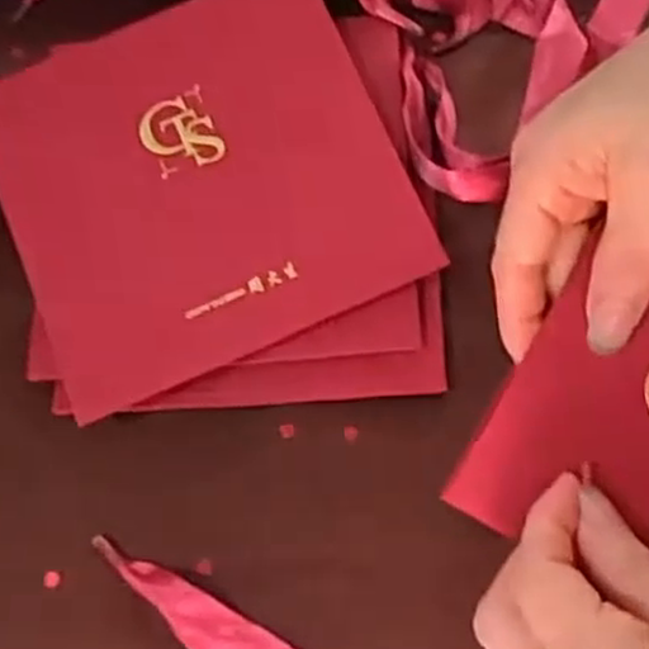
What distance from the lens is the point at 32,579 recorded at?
337mm

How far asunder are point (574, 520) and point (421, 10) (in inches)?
8.89

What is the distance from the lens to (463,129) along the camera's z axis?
0.386 metres

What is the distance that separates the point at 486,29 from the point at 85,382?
212 mm

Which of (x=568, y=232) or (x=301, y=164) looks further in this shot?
(x=301, y=164)

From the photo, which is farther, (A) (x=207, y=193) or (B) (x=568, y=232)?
(A) (x=207, y=193)

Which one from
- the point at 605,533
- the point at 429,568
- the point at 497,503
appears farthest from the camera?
the point at 429,568

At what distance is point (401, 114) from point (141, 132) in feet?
0.318

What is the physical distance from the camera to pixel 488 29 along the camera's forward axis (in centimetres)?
38.8

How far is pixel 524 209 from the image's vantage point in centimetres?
28.1

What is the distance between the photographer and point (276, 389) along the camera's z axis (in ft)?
1.115

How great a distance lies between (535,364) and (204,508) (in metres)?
0.128

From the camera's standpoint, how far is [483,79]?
38.4 centimetres

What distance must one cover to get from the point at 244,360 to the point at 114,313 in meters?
0.049

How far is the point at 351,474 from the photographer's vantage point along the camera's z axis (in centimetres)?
33.7

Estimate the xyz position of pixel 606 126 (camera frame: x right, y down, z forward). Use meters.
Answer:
(0.082, -0.058, 0.269)

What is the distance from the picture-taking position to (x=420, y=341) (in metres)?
0.335

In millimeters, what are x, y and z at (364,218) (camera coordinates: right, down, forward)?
(14, -38, 339)

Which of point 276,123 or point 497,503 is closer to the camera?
point 497,503

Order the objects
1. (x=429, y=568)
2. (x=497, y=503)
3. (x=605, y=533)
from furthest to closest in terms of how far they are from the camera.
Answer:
(x=429, y=568)
(x=497, y=503)
(x=605, y=533)

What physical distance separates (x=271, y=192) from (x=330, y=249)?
31mm

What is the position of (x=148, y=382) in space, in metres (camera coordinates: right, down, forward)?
(-0.060, 0.020, 0.336)

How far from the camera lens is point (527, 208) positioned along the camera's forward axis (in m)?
0.280
